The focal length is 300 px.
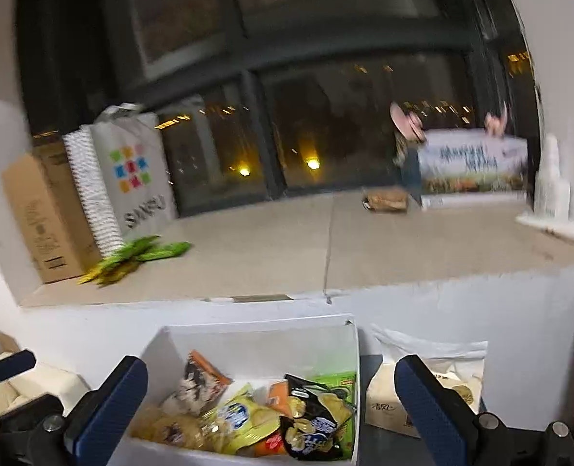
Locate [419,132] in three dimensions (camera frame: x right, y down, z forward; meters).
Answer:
(0.355, -0.278, 0.717)

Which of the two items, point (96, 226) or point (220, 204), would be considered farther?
point (220, 204)

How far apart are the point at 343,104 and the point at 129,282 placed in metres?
0.738

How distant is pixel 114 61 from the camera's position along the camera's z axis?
0.940m

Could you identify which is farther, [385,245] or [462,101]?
[462,101]

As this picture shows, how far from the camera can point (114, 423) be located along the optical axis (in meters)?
0.067

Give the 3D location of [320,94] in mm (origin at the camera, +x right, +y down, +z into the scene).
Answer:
(101, -413, 812)

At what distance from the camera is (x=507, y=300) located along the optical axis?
34.9cm

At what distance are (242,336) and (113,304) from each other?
29.8 centimetres

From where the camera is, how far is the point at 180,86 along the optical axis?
83.4cm

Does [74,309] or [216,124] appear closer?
[74,309]

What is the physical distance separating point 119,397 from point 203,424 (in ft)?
0.985

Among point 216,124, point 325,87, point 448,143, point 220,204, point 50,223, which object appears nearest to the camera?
point 448,143

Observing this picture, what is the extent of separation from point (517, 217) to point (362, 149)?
1.601 feet

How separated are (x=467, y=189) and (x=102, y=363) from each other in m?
0.972

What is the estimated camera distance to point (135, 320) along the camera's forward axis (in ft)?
1.615

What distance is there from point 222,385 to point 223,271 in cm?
20.6

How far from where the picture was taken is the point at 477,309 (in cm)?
36.5

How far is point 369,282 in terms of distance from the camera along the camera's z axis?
40.1 cm

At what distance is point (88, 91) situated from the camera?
0.961 m

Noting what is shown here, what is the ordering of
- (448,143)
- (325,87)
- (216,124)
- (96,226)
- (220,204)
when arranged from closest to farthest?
(448,143), (96,226), (325,87), (216,124), (220,204)

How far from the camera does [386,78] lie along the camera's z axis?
0.755 meters

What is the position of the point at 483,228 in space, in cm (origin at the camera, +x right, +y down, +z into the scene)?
(37.7, -2.1, 48.3)
